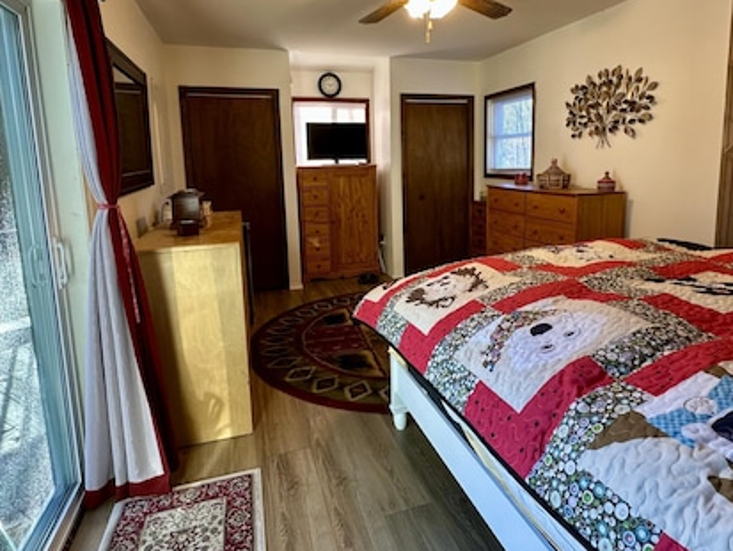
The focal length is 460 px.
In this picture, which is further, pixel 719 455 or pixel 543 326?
pixel 543 326

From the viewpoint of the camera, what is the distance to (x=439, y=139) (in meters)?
4.81

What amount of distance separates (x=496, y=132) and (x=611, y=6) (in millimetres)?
1800

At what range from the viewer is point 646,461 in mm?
878

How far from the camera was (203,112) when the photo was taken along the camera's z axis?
4312 mm

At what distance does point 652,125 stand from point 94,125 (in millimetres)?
3134

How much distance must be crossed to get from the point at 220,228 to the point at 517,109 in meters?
3.09

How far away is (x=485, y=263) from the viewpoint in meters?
2.10

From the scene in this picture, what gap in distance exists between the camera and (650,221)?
9.94 feet

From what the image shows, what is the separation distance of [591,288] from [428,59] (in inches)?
143

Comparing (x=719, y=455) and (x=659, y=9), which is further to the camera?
(x=659, y=9)

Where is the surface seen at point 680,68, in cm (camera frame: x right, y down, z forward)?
(196, -129, 261)

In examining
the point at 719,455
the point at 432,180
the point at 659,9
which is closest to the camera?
the point at 719,455

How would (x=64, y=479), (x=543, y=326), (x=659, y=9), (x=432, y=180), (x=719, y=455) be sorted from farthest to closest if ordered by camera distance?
(x=432, y=180), (x=659, y=9), (x=64, y=479), (x=543, y=326), (x=719, y=455)

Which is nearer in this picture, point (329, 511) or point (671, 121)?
point (329, 511)

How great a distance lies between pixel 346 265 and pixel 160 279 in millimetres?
3005

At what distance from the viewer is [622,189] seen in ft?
10.4

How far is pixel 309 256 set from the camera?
16.3ft

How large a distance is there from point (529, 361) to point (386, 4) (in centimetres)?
234

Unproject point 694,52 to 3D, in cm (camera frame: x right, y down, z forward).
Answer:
(198, -134, 251)

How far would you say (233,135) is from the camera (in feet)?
14.5

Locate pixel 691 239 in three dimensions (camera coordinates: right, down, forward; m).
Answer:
(2.07, -0.24, 2.78)

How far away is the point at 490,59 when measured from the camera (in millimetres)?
4534
